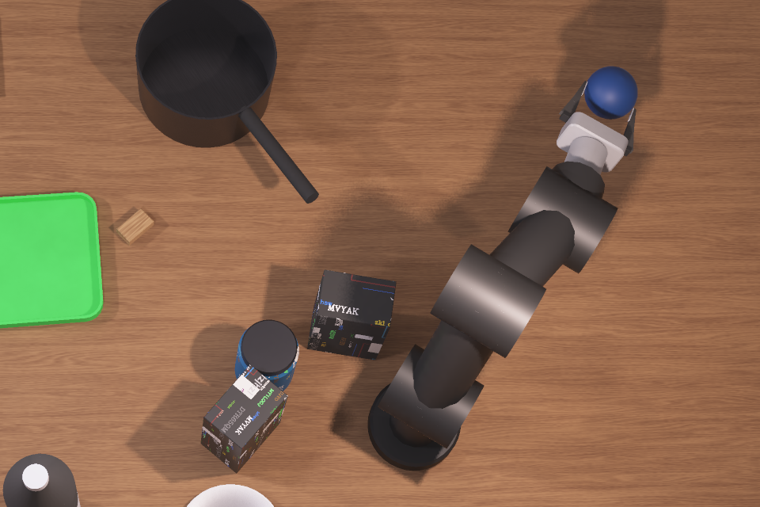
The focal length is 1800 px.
**What's the range from the camera to the spot at pixel column 290, row 489?**
2.5 m.

**What's the range from the camera to the box @ column 243, row 418?**
2.3 m.

**What's the range from the camera to the pot @ column 211, row 77?**
2.7 m.

**What's the range from the camera to the ball @ column 610, row 93?**
2.4 m.

